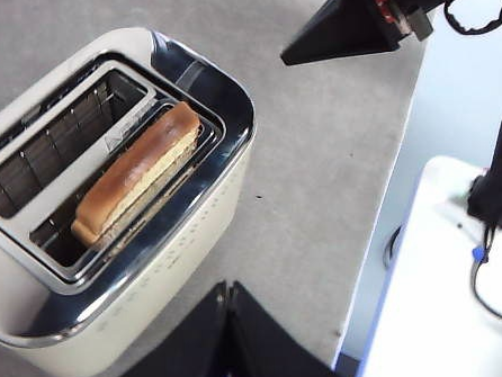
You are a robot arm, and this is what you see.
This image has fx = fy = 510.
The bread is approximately 35 mm in width.
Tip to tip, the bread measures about 113 mm.
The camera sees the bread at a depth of 330 mm.
